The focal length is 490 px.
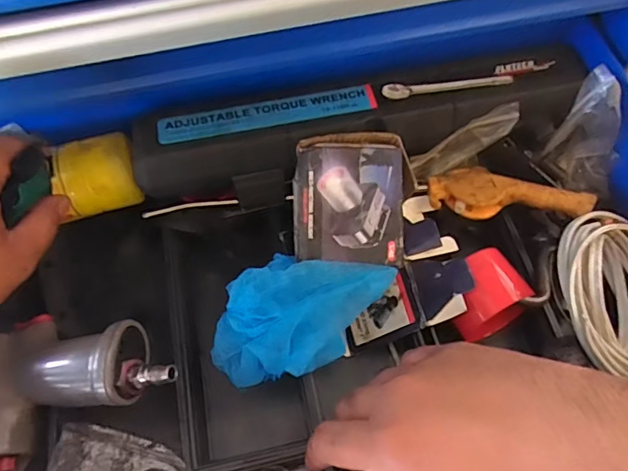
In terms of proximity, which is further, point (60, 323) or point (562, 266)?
point (60, 323)

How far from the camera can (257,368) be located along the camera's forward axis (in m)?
0.329

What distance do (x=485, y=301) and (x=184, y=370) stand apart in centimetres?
23.6

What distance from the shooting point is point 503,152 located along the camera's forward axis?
0.419m

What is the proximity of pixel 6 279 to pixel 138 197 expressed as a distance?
15.3cm

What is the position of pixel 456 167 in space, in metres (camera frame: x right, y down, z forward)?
(0.126, -0.060, 0.434)

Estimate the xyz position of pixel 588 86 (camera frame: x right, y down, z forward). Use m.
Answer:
(0.204, -0.111, 0.362)

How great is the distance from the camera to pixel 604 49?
1.335 feet

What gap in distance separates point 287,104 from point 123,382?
0.240 meters

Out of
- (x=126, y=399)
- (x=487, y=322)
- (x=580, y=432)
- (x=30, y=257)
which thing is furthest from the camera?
(x=487, y=322)

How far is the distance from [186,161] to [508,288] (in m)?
0.272

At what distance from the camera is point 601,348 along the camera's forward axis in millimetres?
319

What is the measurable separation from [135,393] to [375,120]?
26.4 centimetres

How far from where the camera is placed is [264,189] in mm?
415

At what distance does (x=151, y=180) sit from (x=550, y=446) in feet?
1.062

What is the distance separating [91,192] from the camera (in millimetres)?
393

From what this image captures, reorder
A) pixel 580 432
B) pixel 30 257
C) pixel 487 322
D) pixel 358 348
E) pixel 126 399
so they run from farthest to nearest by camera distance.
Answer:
pixel 358 348 > pixel 487 322 > pixel 126 399 > pixel 30 257 > pixel 580 432

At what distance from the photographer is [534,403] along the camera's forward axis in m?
0.199

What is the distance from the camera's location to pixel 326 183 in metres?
0.333

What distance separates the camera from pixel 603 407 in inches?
7.47

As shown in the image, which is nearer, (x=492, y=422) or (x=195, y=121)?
(x=492, y=422)

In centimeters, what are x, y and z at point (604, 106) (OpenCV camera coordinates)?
(21.2, -9.4, 35.5)

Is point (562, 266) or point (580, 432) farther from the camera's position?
point (562, 266)
